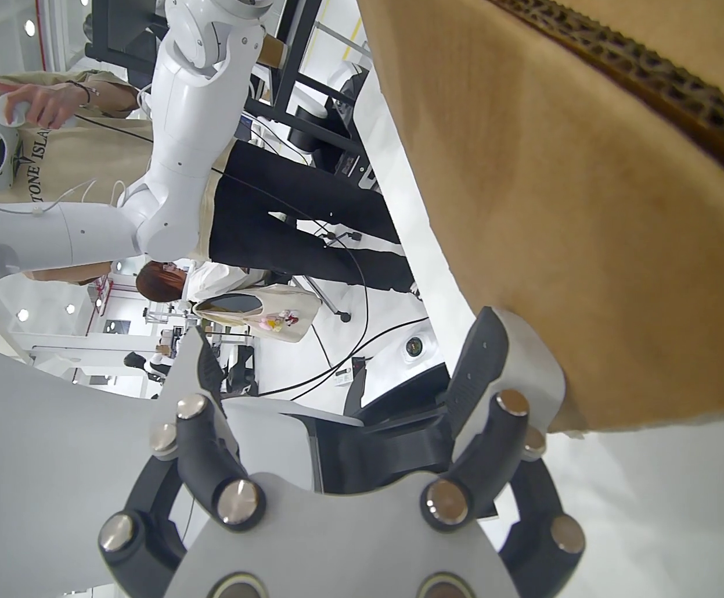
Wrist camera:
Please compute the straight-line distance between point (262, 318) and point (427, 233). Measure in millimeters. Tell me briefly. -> About 1087 mm apart.
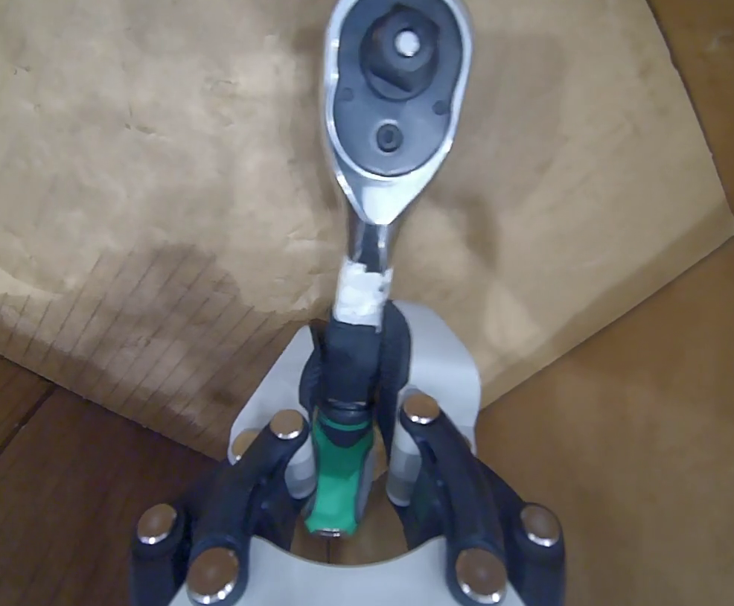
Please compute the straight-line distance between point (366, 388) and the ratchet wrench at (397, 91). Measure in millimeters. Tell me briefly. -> About 83 mm apart.
